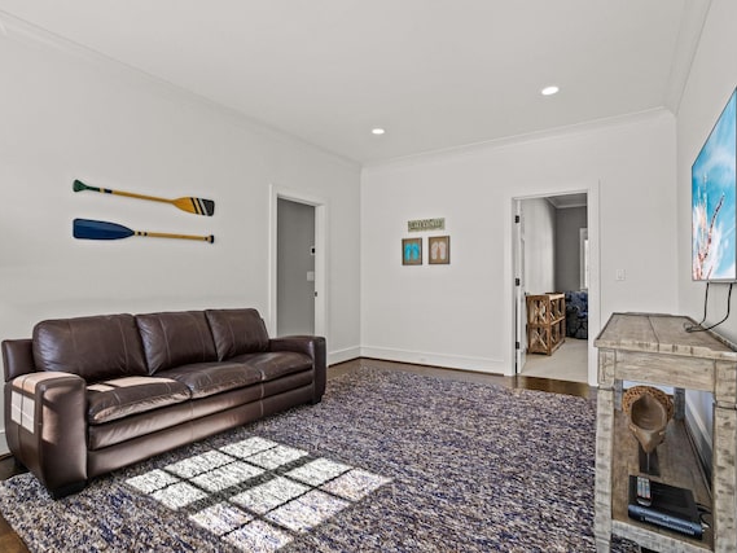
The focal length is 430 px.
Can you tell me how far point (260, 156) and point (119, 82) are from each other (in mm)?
1475

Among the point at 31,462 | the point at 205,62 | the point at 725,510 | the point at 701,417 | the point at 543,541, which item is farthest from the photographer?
the point at 205,62

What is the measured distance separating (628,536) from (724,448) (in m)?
0.47

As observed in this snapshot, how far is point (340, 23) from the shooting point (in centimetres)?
270

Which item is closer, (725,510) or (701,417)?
(725,510)

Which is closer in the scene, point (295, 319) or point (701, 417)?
point (701, 417)

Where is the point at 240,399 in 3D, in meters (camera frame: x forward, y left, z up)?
(2.92, 0.89, -0.85)

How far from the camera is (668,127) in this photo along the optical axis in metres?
4.10

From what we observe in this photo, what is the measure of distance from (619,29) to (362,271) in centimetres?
399

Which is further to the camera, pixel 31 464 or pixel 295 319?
pixel 295 319

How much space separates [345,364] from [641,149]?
13.2ft

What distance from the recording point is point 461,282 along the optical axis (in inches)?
207

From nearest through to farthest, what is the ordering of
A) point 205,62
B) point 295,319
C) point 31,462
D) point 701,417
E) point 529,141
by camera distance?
point 31,462 < point 701,417 < point 205,62 < point 529,141 < point 295,319

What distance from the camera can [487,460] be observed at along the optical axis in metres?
2.55

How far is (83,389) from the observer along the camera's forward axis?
2.13 m

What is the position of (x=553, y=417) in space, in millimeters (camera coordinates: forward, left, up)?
(3333, -1433, -1095)

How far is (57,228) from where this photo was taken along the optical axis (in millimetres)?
2928

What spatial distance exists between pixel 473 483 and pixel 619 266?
121 inches

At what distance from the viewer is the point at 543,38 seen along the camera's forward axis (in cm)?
288

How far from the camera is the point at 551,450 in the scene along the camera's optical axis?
8.86ft

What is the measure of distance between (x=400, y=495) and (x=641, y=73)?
3560 mm

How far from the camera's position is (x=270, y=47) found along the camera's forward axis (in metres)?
2.97

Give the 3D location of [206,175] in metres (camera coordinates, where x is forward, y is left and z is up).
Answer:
(3.95, 1.52, 0.94)
